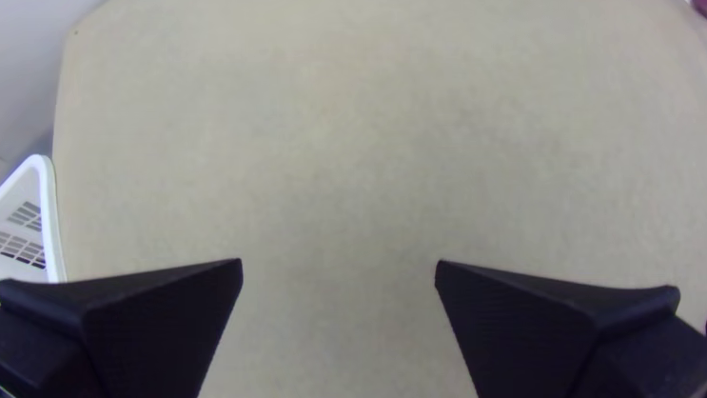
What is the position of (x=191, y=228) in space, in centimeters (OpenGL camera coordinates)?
(-12.2, -2.3, -22.7)

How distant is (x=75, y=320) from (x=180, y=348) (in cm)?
3.6

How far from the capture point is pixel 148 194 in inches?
9.32

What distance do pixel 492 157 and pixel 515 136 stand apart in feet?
0.094

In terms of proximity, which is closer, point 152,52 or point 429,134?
point 429,134

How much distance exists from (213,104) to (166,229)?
0.367 feet

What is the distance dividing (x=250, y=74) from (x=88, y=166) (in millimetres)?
195

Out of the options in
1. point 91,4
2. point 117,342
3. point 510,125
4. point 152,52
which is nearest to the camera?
point 117,342

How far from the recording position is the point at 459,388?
0.617 feet

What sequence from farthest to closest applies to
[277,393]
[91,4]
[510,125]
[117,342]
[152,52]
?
[91,4] > [152,52] > [510,125] > [277,393] > [117,342]

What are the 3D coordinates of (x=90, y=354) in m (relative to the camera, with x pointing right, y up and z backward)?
(-0.043, -0.027, -0.037)

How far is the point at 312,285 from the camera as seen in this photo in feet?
0.696

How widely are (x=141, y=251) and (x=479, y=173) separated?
269 mm

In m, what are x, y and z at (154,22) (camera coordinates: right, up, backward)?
(-0.232, 0.206, -0.292)

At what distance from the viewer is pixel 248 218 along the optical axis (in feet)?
0.742

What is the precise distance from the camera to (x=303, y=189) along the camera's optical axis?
0.229 meters

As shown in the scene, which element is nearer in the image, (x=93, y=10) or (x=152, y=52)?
(x=152, y=52)

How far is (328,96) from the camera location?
0.246 meters

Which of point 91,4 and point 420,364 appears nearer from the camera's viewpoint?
point 420,364

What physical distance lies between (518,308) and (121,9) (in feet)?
1.700

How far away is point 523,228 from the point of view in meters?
0.211

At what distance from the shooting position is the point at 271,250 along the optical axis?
0.720 feet

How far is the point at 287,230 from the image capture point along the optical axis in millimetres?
222
